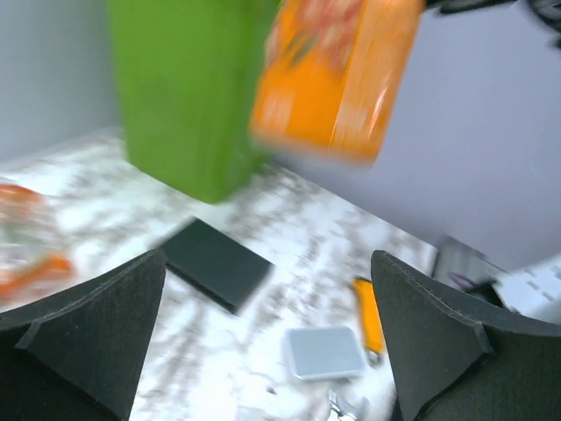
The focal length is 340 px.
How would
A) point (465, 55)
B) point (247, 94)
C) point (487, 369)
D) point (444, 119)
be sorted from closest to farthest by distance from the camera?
point (487, 369)
point (247, 94)
point (465, 55)
point (444, 119)

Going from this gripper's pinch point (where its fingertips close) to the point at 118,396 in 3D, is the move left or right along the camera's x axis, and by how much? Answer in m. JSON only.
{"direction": "left", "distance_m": 0.045}

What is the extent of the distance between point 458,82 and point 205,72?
0.427 m

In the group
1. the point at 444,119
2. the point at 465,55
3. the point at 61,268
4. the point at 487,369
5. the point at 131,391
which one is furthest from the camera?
the point at 444,119

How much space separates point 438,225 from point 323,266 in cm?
30.6

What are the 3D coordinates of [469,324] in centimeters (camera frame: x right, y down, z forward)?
(3.9, 2.3, 7.2)

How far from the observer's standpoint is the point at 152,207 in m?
0.603

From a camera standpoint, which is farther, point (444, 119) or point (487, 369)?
point (444, 119)

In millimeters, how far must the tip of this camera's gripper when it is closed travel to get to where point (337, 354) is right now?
361

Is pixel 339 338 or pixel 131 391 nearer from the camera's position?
pixel 131 391

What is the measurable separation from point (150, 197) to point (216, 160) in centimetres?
14.7

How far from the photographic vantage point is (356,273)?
0.608 m

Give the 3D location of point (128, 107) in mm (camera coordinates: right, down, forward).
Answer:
(-271, -188, 597)

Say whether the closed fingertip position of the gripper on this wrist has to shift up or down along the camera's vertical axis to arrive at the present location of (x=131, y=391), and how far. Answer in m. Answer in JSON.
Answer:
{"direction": "down", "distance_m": 0.042}

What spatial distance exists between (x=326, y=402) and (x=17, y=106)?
0.668 meters

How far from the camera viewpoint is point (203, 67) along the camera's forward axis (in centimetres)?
48.1

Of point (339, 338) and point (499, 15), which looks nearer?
point (339, 338)

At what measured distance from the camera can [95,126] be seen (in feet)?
2.359

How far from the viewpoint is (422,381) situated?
95 mm

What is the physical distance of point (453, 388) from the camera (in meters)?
0.077

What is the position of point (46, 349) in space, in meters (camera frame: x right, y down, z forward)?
(-0.052, 0.030, 0.075)

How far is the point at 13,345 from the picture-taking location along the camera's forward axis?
6.6cm

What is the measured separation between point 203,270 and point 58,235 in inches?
8.07

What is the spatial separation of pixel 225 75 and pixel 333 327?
385 mm

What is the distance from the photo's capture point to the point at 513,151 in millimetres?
603

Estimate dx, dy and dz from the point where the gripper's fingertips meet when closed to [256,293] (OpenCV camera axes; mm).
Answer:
(-34, 100, 373)

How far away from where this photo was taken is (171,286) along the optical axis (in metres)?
0.493
